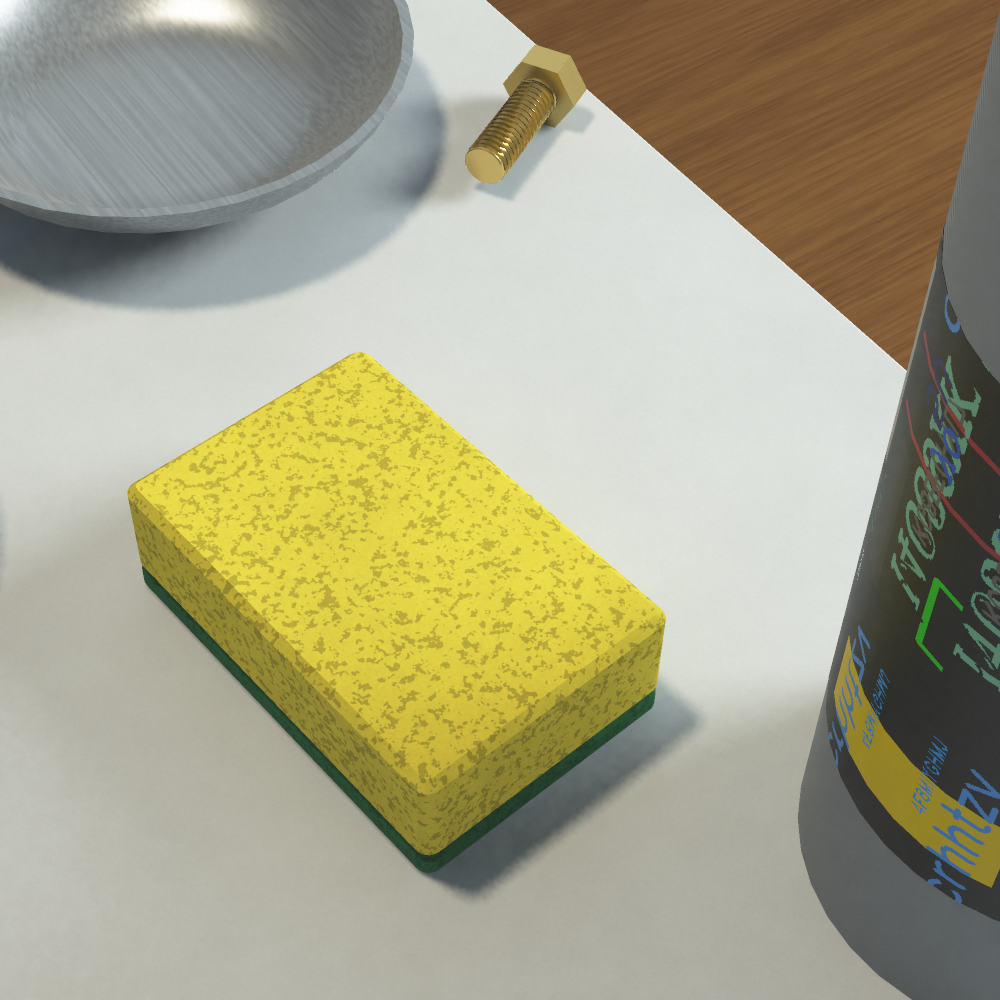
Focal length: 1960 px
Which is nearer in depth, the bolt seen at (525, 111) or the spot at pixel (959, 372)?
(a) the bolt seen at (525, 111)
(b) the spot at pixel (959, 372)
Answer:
b
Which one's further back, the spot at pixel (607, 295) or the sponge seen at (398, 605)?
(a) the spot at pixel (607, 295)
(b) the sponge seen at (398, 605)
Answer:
a
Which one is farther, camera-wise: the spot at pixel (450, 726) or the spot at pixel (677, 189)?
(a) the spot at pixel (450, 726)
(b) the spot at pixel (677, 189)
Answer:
b
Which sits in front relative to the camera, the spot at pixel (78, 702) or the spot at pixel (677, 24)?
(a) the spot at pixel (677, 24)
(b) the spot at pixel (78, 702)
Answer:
b
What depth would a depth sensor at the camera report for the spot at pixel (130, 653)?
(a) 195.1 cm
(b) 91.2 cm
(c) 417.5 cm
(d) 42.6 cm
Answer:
d
